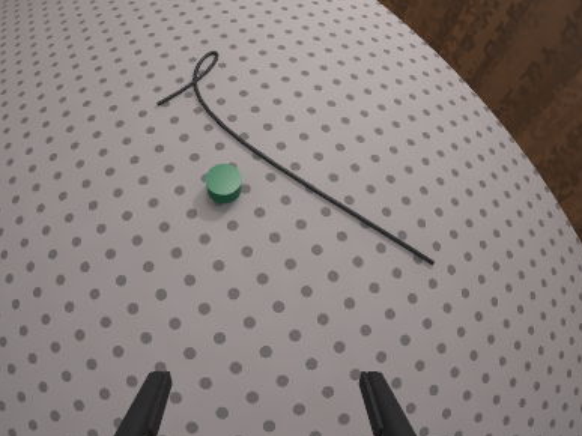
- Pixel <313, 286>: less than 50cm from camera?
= Yes
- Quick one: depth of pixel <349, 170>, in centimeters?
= 40.3
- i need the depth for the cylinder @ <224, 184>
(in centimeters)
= 35.2
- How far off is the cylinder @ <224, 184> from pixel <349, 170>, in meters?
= 0.145
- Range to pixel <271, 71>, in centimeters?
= 45.5
